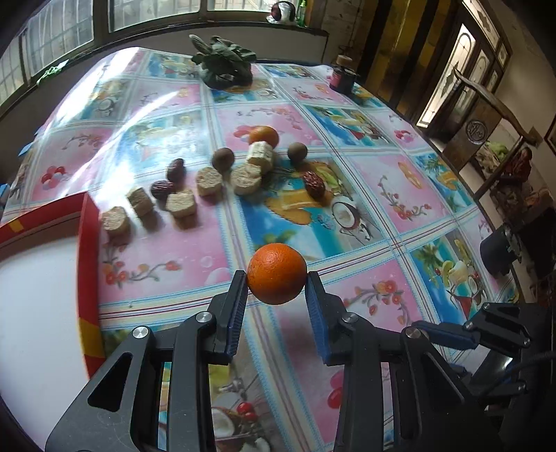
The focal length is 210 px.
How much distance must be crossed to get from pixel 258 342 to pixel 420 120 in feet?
9.863

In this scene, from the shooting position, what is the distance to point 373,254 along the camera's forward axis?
185 millimetres

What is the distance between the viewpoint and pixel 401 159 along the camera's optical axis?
28.7cm

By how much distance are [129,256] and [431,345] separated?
205 millimetres

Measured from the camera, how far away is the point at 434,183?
0.275 metres

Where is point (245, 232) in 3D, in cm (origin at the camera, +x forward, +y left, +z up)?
(17.9, 2.5, -0.4)

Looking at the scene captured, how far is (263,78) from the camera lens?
1.303 feet

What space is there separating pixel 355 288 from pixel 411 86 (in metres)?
1.674

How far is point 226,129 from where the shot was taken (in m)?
0.257

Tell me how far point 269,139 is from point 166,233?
0.141 meters

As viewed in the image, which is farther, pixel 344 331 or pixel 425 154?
pixel 425 154

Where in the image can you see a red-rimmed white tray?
[89,243]

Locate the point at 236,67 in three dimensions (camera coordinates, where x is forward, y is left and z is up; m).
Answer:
(0.332, 0.077, 0.316)

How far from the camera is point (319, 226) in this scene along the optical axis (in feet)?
0.637

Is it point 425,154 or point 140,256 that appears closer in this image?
point 140,256

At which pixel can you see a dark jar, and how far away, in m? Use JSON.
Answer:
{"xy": [342, 75], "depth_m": 0.380}

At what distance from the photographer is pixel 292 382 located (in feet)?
0.386

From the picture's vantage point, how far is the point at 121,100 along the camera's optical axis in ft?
0.842

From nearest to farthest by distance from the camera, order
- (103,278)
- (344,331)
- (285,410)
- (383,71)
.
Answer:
(344,331), (285,410), (103,278), (383,71)

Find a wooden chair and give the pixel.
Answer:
[487,115]
